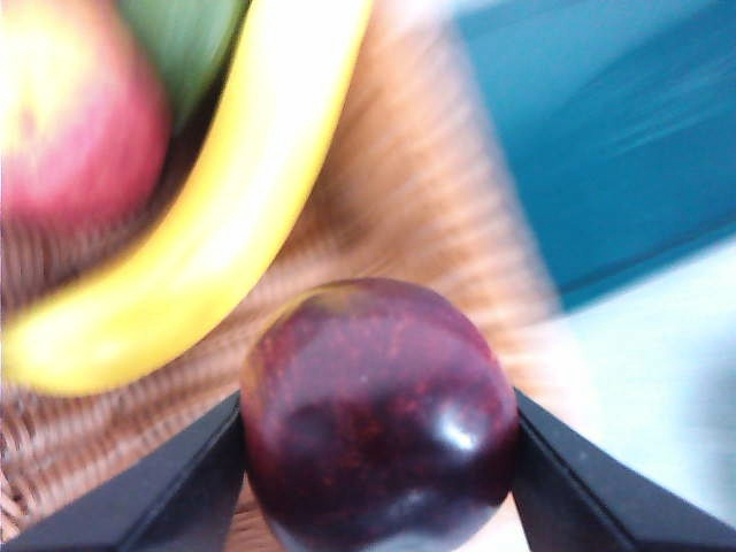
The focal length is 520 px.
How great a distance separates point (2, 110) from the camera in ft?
0.571

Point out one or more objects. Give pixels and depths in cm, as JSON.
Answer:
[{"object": "plum", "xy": [380, 414], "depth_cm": 9.1}]

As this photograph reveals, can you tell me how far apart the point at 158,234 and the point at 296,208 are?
55 millimetres

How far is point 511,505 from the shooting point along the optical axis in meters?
0.148

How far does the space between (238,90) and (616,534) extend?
0.613 feet

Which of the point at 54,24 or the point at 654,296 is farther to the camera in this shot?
the point at 654,296

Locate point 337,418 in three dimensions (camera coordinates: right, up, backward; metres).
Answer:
(-0.007, -0.025, -0.092)

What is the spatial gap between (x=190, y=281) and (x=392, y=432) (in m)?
0.133

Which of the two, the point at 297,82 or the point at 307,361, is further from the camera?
the point at 297,82

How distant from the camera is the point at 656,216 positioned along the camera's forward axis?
0.277 m

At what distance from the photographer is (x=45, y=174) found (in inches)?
6.96

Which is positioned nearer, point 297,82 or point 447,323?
point 447,323

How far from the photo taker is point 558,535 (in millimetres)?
91

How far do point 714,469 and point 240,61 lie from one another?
0.297m

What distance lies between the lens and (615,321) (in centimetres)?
27.1

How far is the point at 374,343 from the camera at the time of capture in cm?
9.8

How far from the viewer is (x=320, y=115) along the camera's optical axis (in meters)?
0.208

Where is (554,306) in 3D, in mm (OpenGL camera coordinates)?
(91, -15, -266)
